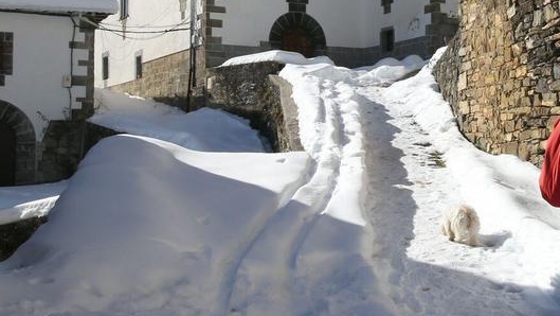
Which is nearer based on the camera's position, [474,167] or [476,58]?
[474,167]

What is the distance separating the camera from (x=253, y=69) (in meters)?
16.0

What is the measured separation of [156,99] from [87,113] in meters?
4.70

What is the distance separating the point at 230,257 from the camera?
15.7 feet

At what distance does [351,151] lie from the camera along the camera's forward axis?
27.8ft

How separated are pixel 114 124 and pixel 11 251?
564 centimetres

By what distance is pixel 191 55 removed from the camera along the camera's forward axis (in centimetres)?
2009

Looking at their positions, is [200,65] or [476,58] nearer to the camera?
[476,58]

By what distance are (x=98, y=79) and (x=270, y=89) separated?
17.1 metres

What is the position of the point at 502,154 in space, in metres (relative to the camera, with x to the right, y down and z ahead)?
(2.73, -0.05, 7.39)

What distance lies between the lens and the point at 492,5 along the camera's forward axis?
778cm

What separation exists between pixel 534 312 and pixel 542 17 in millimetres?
3876

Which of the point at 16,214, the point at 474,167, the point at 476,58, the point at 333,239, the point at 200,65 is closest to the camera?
the point at 333,239

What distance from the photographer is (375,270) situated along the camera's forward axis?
4.49 metres

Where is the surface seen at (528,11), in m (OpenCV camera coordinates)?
(2.82, -1.66, 6.73)

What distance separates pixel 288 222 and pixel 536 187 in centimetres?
255

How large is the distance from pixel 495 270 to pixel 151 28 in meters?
20.3

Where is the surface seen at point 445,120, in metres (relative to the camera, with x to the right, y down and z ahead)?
(2.62, -0.60, 9.61)

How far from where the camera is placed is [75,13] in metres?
17.4

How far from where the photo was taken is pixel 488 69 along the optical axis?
796cm

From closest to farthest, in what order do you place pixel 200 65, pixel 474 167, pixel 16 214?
pixel 474 167 → pixel 16 214 → pixel 200 65

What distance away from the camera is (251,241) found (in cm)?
517
